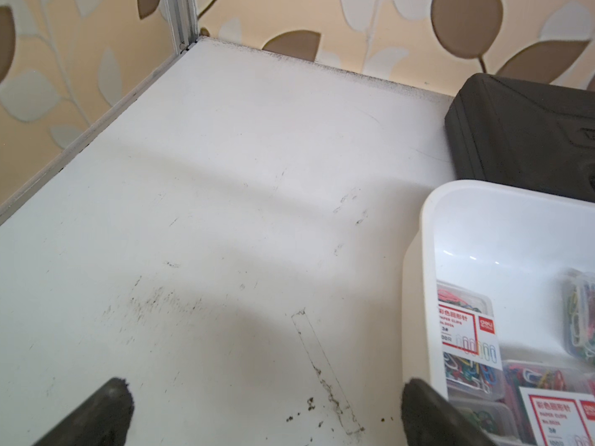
Question for the scene: gripper goes 10 inches ahead in its facing direction — is the white storage box at (501, 240) still beyond it?
No.

Is the white storage box at (501, 240) to the gripper's left or to its right?
I'm going with right.

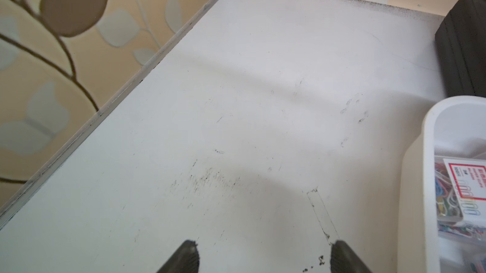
Question for the scene: gripper goes 2 inches ahead in its facing direction — is the storage box at (467, 125) still beyond it?
Yes.

Is the storage box at (467, 125) to the gripper's left or to its right?
I'm going with right.

